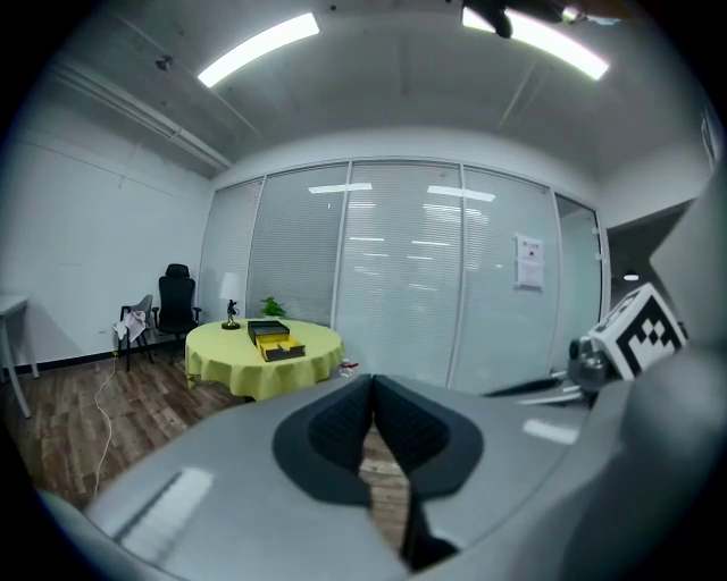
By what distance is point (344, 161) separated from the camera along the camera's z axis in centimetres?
153.6

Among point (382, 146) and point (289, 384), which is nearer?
point (289, 384)

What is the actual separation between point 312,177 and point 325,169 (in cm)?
15.9

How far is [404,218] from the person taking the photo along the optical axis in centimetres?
145.0

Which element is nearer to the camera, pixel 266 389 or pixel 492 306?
pixel 266 389

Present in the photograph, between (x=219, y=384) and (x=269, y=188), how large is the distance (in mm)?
2221

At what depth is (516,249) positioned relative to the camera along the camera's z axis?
1272mm

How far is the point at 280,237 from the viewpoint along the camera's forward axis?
5.444 feet

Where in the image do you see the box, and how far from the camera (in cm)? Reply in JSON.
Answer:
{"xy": [272, 338], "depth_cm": 87.4}

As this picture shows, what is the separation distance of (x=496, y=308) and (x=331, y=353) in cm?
142.2

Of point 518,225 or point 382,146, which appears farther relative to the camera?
point 382,146

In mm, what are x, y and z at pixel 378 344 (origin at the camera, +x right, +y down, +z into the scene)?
(112, 487, 1472)

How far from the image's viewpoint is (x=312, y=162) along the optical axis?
159.1cm

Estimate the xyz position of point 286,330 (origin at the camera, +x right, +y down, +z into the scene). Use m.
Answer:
(-0.473, 0.247, 0.954)

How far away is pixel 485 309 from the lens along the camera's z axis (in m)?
1.319

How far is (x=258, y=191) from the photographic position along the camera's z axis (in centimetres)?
173.8

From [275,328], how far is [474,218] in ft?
5.954

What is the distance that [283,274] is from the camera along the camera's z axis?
1642 millimetres
